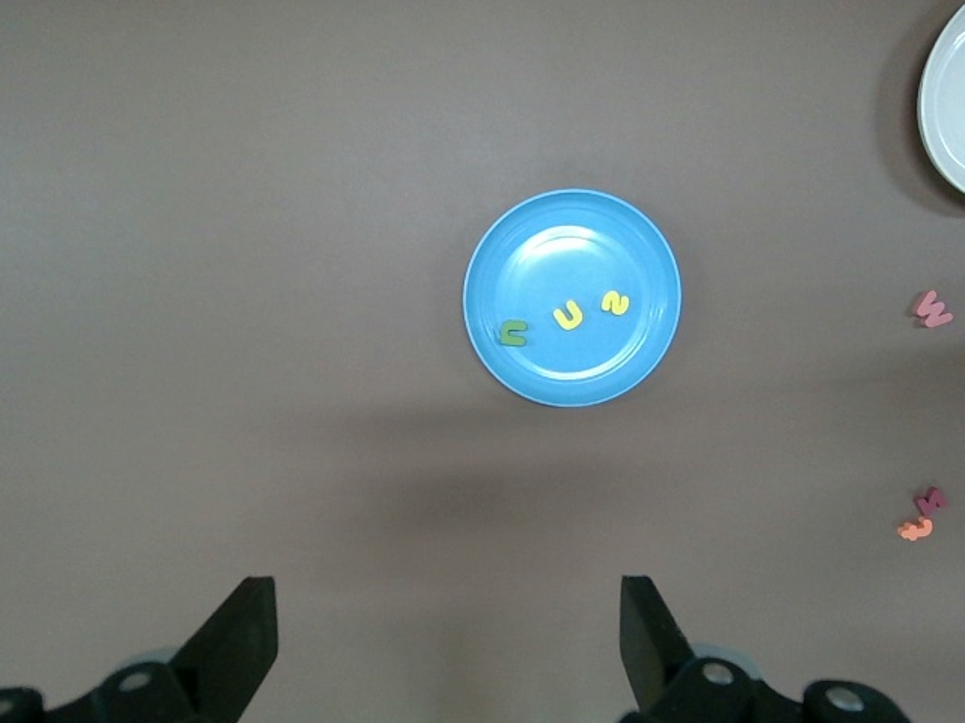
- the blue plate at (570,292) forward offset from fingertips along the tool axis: 39.2 cm
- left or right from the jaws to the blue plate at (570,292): right
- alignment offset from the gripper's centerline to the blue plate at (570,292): right: 8.7 cm and up: 9.8 cm
